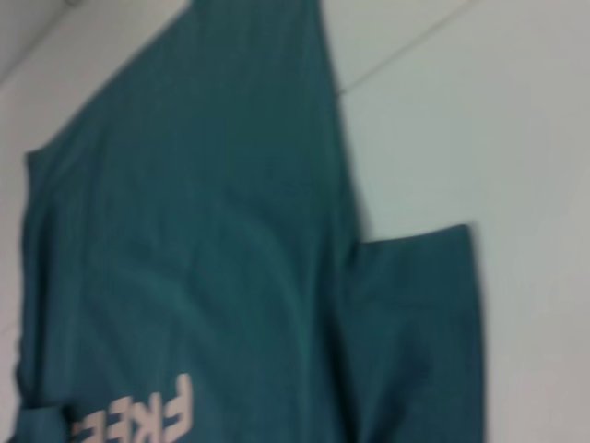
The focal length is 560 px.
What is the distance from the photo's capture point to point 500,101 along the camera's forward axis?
35.4 cm

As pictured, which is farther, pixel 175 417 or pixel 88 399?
pixel 88 399

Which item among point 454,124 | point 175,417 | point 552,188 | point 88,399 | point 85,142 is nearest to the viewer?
point 552,188

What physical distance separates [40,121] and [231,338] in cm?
65.6

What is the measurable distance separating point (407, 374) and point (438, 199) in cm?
11.0

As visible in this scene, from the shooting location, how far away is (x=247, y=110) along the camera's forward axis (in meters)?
0.532

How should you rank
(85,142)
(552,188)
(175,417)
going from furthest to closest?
(85,142), (175,417), (552,188)

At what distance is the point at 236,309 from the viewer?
438 millimetres

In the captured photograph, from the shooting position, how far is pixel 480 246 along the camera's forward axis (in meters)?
0.325

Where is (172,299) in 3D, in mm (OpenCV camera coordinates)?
(-114, 68, 497)

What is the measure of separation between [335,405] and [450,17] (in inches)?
11.11

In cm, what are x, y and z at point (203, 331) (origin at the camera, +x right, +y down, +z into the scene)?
(-7.9, 8.8, 45.4)

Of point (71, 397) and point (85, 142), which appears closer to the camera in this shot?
point (71, 397)

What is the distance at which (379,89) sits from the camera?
0.428 metres

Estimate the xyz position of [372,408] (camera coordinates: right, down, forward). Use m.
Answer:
(0.042, 0.108, 0.328)

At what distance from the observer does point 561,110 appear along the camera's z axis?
0.324m

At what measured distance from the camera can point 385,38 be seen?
1.460 ft

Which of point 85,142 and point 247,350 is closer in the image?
point 247,350

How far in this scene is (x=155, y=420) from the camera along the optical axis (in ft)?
1.493

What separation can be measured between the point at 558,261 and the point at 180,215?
0.354 m

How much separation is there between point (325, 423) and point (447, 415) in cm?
7.8

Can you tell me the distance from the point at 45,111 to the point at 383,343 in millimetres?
779

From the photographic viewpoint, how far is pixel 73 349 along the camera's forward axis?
1.905 feet
